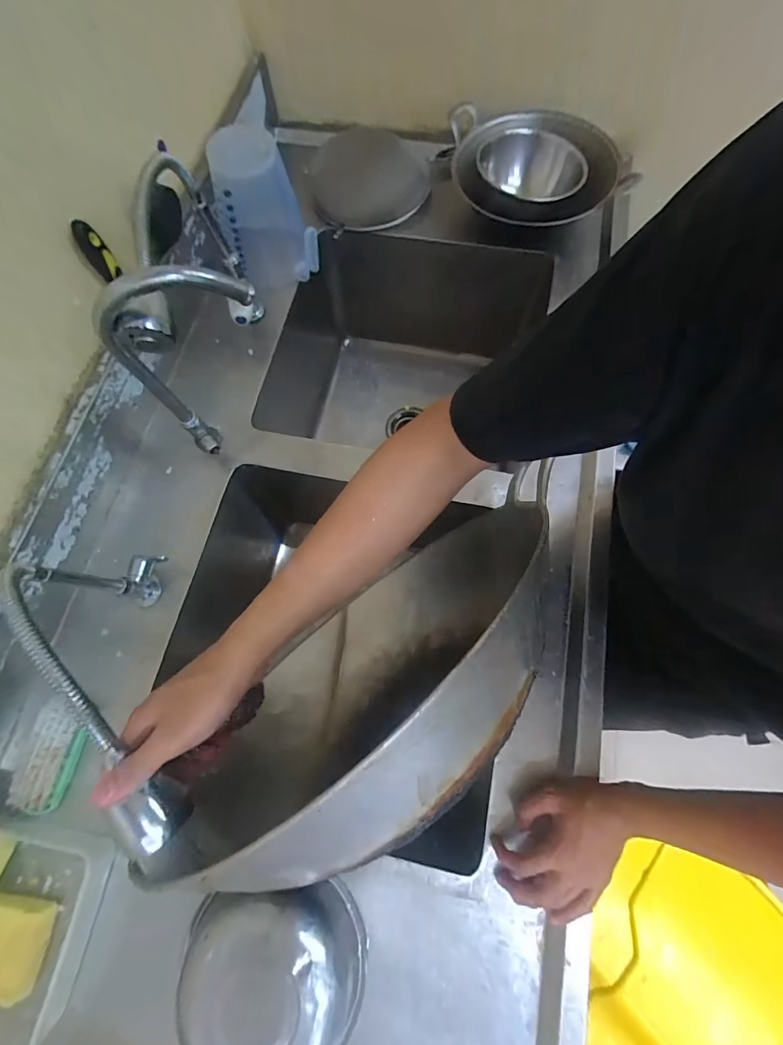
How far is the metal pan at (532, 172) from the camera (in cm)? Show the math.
Edges: (451, 160), (638, 177)
Physical size ≈ 32.9 cm
Size in the image = √((638 - 451)² + (177 - 160)²) = 188 px
Focal length ≈ 410 px
Depth = focal length × physical size / size in the image = 410 × 32.9 / 188 = 71.8 cm
